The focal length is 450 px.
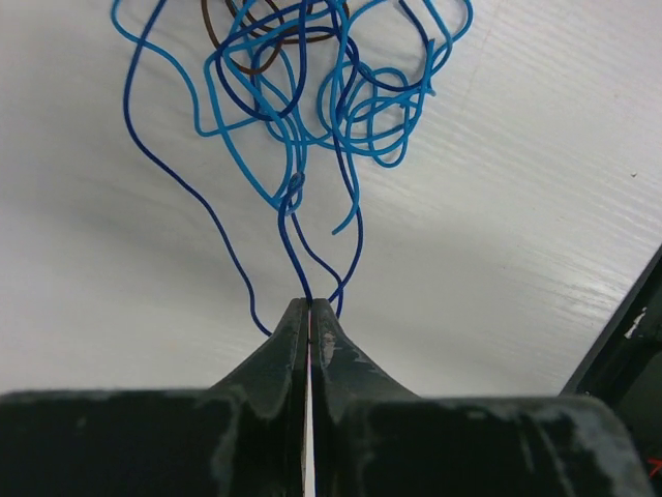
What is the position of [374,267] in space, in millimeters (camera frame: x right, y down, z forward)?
(21, 9, 213)

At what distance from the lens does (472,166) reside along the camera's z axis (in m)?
0.200

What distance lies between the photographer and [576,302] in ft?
0.745

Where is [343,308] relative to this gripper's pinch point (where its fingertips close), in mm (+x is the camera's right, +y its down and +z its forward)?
(13, 10, 70)

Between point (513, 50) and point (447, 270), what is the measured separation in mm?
99

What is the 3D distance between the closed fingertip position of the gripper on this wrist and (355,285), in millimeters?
69

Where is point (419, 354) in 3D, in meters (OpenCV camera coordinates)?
(0.045, 0.054, 0.231)

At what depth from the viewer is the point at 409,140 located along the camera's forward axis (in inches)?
7.68

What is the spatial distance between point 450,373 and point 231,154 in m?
0.156

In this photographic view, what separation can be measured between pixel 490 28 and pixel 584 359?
17.3 cm

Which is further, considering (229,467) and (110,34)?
(110,34)

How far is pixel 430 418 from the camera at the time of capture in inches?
1.27

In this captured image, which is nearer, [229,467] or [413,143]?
[229,467]

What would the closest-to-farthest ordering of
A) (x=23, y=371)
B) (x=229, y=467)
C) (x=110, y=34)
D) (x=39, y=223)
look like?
(x=229, y=467), (x=110, y=34), (x=39, y=223), (x=23, y=371)

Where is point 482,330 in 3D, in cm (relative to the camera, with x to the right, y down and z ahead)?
(7.7, 4.2, 22.9)

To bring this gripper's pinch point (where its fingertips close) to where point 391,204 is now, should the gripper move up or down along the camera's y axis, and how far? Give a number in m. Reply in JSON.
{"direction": "up", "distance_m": 0.039}

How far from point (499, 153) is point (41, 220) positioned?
20.6cm

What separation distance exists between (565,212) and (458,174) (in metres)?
0.055

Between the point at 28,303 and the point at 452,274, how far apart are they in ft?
0.669

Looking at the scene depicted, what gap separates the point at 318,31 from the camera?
178mm

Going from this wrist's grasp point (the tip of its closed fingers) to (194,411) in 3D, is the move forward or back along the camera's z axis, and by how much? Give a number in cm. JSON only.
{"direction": "back", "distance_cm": 11.7}

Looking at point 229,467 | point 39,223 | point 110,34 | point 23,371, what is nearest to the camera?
point 229,467

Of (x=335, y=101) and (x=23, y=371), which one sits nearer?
(x=335, y=101)

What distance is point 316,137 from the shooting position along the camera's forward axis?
0.192 metres

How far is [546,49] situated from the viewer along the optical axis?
0.186 meters

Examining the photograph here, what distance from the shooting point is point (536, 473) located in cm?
3.0

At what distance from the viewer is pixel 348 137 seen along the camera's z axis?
0.631 feet
